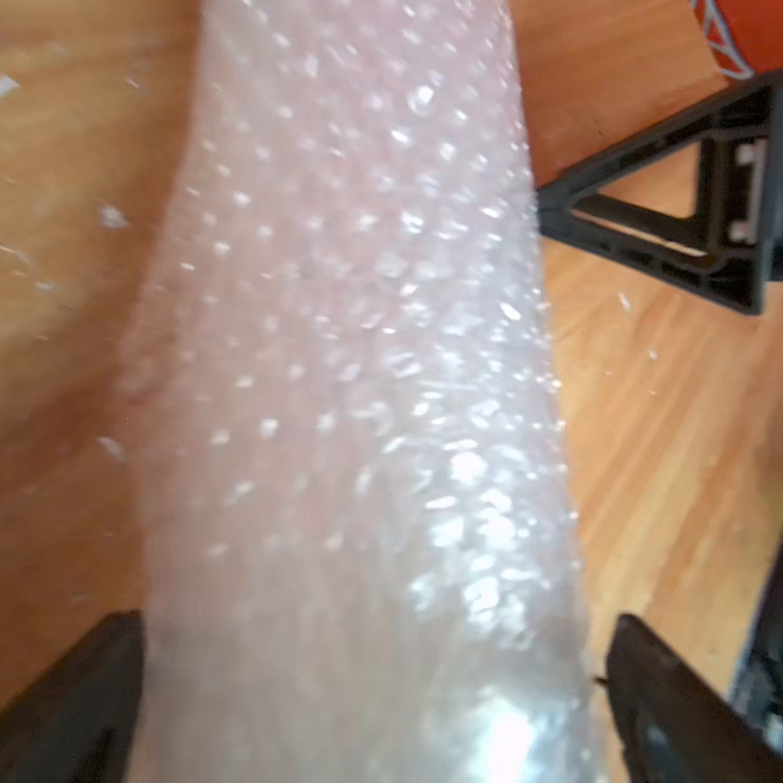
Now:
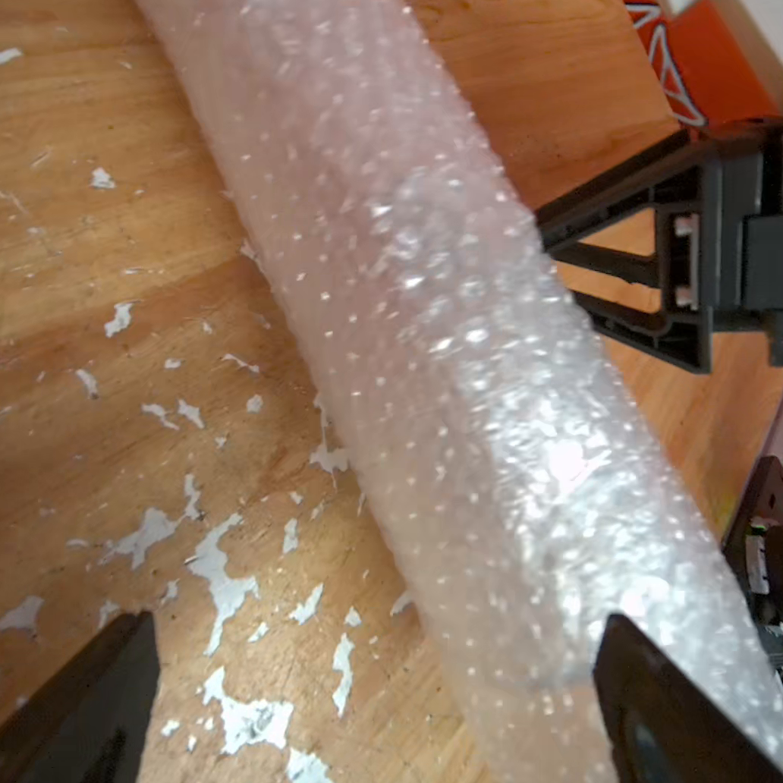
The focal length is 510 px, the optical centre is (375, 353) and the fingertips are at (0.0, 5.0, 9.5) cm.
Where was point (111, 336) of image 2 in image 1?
[136, 394]
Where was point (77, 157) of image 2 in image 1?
[84, 195]
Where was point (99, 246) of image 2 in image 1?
[116, 295]
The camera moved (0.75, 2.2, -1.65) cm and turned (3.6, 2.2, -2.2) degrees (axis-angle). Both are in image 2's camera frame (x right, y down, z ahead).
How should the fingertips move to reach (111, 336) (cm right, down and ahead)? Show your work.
In image 1: (136, 394)
Lens distortion: small
With the camera's turn undone = (136, 394) rotated by (-3.6, -2.2, 2.2) degrees = (108, 418)
Shift in y = 418 - 336 = 82 px
Pixels from centre = 418 - 353 = 65 px
Depth = (focal length * move down - pixels from centre * move ahead) / shift = (510 * 2.2 - 65 * (-1.65)) / 82 = (1122 - (-107.25)) / 82 = 1229.25 / 82 = 15.0 cm
Right of the camera = (x - centre x) * depth / focal length = (111 - 375) * 15.0 / 510 = -7.8 cm
Down from the camera = (y - centre y) * depth / focal length = (336 - 353) * 15.0 / 510 = -0.5 cm
Offset = (right, down, depth) - fingertips = (-7.8, -0.5, 15.0) - (0.0, 5.0, 9.5) = (-7.8, -5.5, 5.5) cm
Would the fingertips close on that exact spot? no
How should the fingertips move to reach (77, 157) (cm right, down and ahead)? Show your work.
In image 1: (84, 195)
Lens distortion: small
With the camera's turn undone = (84, 195) rotated by (-3.6, -2.2, 2.2) degrees = (69, 215)
Shift in y = 215 - 157 = 58 px
Pixels from centre = 215 - 353 = -138 px
Depth = (focal length * move down - pixels from centre * move ahead) / shift = (510 * 2.2 - (-138) * (-1.65)) / 58 = (1122 - 227.7) / 58 = 894.3 / 58 = 15.4 cm
Right of the camera: about -9.1 cm
Down from the camera: about -5.6 cm
Offset = (right, down, depth) - fingertips = (-9.1, -5.6, 15.4) - (0.0, 5.0, 9.5) = (-9.1, -10.6, 5.9) cm
Would the fingertips close on that exact spot? no
